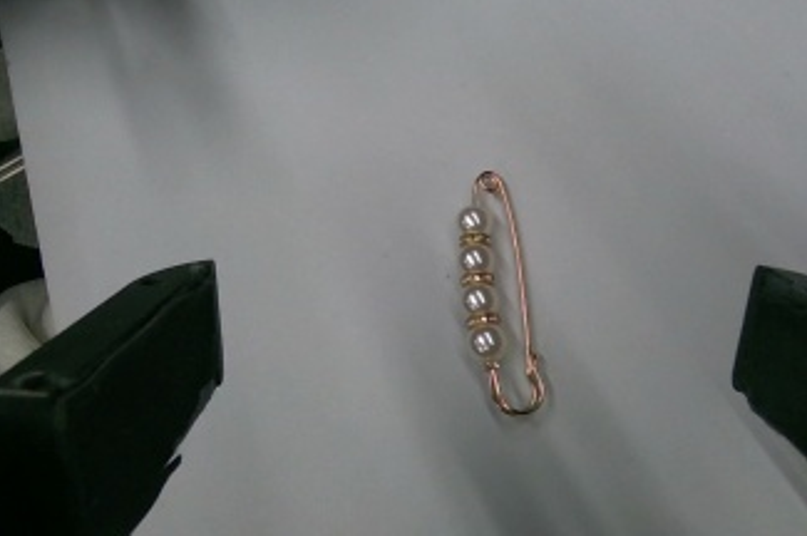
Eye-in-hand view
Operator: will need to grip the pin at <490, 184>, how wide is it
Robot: 2.0 centimeters
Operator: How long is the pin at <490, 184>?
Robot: 7.5 centimeters
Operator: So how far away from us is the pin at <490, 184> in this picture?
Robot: 17.9 centimeters
